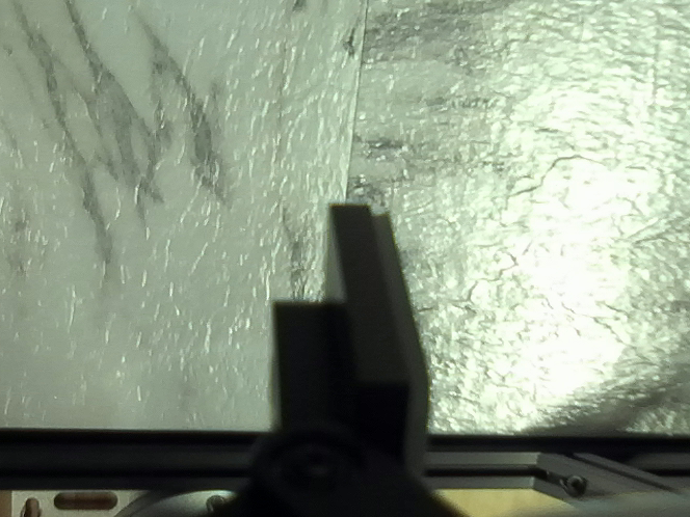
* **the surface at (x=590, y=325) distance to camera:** 54.7 centimeters
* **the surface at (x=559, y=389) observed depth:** 55.3 centimeters
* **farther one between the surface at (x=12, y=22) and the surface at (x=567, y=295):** The surface at (x=567, y=295)
